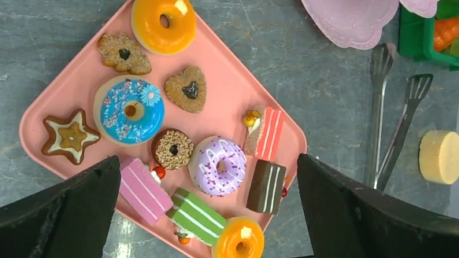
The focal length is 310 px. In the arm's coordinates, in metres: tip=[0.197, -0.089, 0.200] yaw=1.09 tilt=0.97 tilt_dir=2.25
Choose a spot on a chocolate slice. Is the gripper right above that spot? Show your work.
Chocolate slice: pixel (267, 185)
Where the gripper would land: (121, 142)
Gap right in the picture ~ 0.183 m
Gap up in the picture ~ -0.060 m
Picture right, in the arm's axes = (cos(yaw), sin(yaw)) = (cos(1.09), sin(1.09)) = (0.462, 0.887)
Picture up, in the arm's axes = (-sin(yaw), cos(yaw)) = (-0.887, 0.462)
Move = gap right * picture right + gap up * picture up = 0.183 * (0.462, 0.887) + (-0.060) * (-0.887, 0.462) = (0.138, 0.135) m
New position = tip + move = (0.197, -0.089) + (0.138, 0.135) = (0.335, 0.046) m
Distance to move = sqrt(0.138**2 + 0.135**2) = 0.193 m
Lined up (within 0.02 m)? 0.193 >= 0.02, so no
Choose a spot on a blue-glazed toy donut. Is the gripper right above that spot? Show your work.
Blue-glazed toy donut: pixel (129, 107)
Where the gripper would land: (121, 142)
Gap right in the picture ~ 0.011 m
Gap up in the picture ~ 0.034 m
Picture right, in the arm's axes = (cos(yaw), sin(yaw)) = (cos(1.09), sin(1.09)) = (0.462, 0.887)
Picture up, in the arm's axes = (-sin(yaw), cos(yaw)) = (-0.887, 0.462)
Move = gap right * picture right + gap up * picture up = 0.011 * (0.462, 0.887) + 0.034 * (-0.887, 0.462) = (-0.025, 0.025) m
New position = tip + move = (0.197, -0.089) + (-0.025, 0.025) = (0.172, -0.064) m
Distance to move = sqrt((-0.025)**2 + 0.025**2) = 0.035 m
Lined up (within 0.02 m)? 0.035 >= 0.02, so no
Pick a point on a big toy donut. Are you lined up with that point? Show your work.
Big toy donut: pixel (216, 166)
Where the gripper would land: (121, 142)
Gap right in the picture ~ 0.111 m
Gap up in the picture ~ -0.032 m
Picture right, in the arm's axes = (cos(yaw), sin(yaw)) = (cos(1.09), sin(1.09)) = (0.462, 0.887)
Picture up, in the arm's axes = (-sin(yaw), cos(yaw)) = (-0.887, 0.462)
Move = gap right * picture right + gap up * picture up = 0.111 * (0.462, 0.887) + (-0.032) * (-0.887, 0.462) = (0.080, 0.084) m
New position = tip + move = (0.197, -0.089) + (0.080, 0.084) = (0.277, -0.005) m
Distance to move = sqrt(0.080**2 + 0.084**2) = 0.116 m
Lined up (within 0.02 m)? 0.116 >= 0.02, so no
